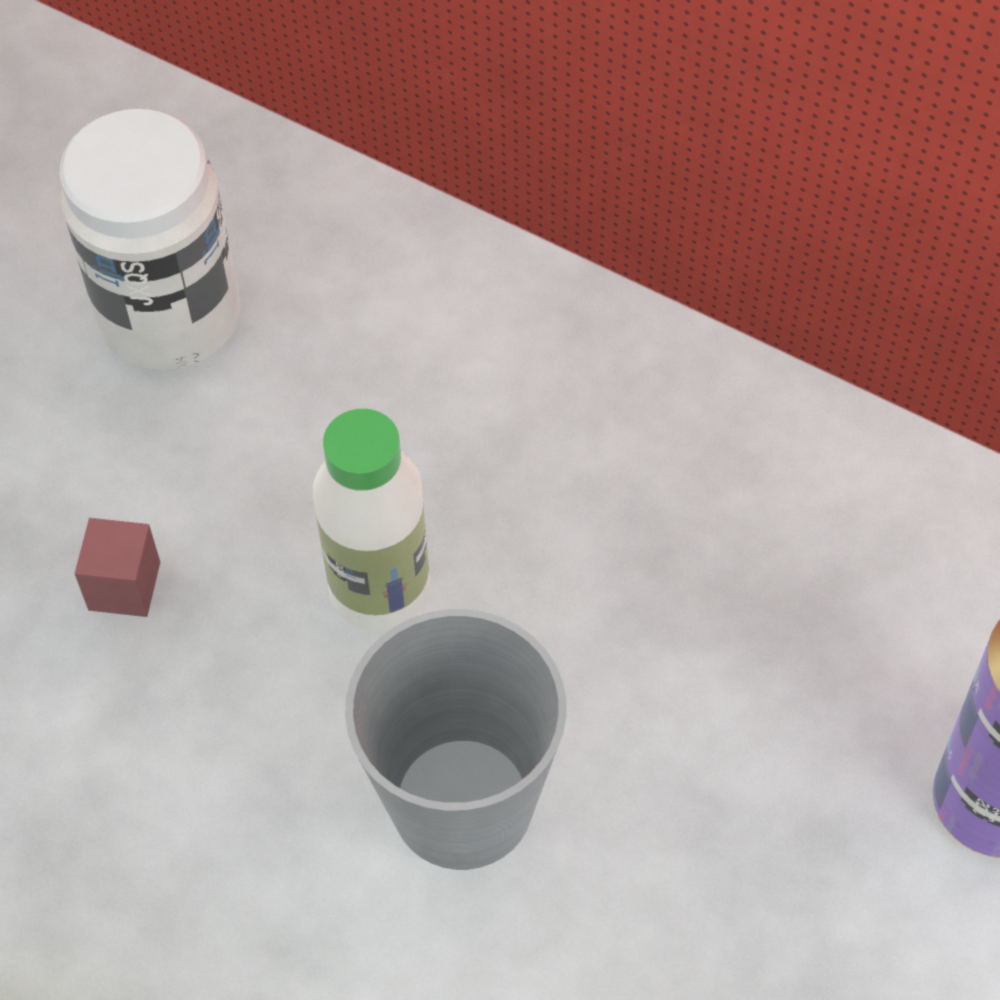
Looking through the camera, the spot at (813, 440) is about 38.8 inches away.
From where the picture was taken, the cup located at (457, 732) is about 35.6 inches away.
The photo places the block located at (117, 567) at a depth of 36.2 inches.
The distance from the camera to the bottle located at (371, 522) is 34.0 inches.
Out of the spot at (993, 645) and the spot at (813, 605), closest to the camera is the spot at (993, 645).
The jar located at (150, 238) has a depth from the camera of 36.5 inches.
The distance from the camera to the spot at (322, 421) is 39.2 inches.
